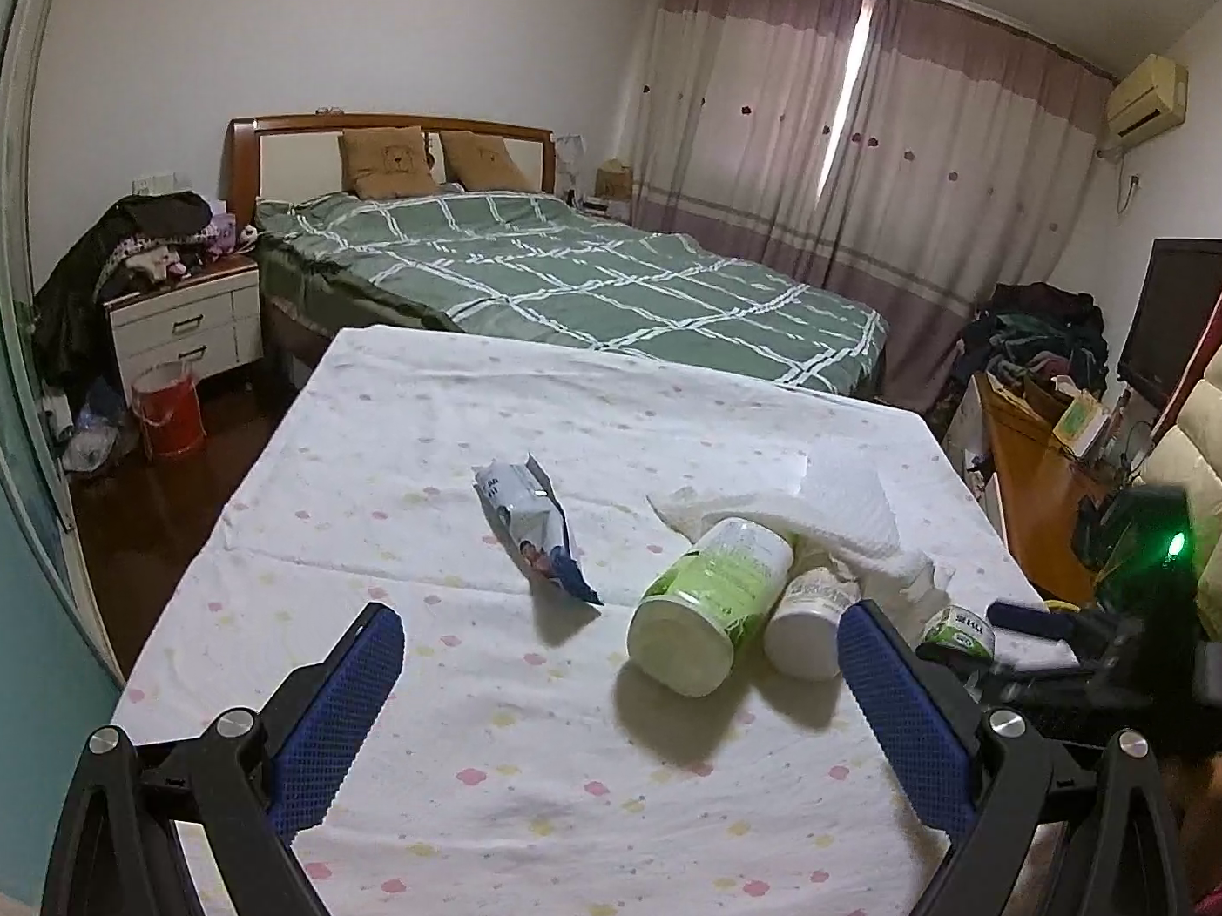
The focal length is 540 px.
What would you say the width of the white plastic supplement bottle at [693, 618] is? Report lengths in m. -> 0.049 m
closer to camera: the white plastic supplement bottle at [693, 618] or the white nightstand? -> the white plastic supplement bottle
